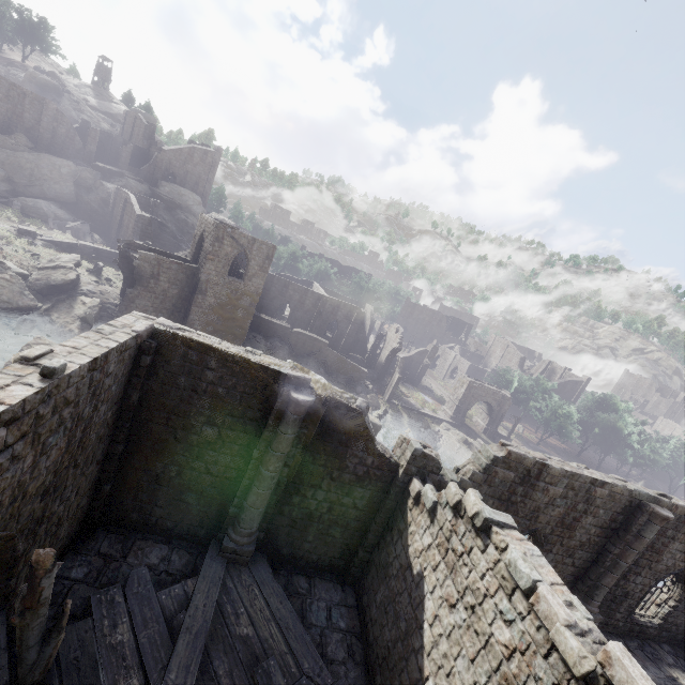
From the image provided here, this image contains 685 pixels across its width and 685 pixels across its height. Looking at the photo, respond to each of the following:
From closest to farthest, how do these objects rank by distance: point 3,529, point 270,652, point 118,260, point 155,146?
1. point 3,529
2. point 270,652
3. point 118,260
4. point 155,146

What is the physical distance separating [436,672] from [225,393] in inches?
329

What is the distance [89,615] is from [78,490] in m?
3.12

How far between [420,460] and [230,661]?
23.8ft

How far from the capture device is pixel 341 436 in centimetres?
1104

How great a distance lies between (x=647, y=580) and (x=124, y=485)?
70.1 ft

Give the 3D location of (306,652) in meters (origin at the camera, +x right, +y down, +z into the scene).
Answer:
(-0.99, 8.57, 9.47)

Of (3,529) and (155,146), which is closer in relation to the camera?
(3,529)

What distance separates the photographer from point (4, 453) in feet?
16.2

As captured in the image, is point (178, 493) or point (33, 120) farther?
point (33, 120)

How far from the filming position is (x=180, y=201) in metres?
59.3

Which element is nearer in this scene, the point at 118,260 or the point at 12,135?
the point at 118,260

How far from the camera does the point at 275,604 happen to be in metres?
10.2

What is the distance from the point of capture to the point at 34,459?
19.1ft

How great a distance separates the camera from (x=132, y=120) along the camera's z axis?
218 ft

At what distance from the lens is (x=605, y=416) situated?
188 ft

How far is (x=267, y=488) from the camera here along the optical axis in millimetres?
10383

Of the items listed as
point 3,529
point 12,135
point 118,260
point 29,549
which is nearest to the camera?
point 3,529

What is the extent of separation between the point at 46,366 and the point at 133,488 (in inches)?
263

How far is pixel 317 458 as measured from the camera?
1108cm

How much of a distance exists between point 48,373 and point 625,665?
9493 mm

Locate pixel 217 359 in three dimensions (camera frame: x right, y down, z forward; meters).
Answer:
(-3.48, 0.46, 9.56)

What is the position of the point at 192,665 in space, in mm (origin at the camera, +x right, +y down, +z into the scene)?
(-3394, 7284, 7730)
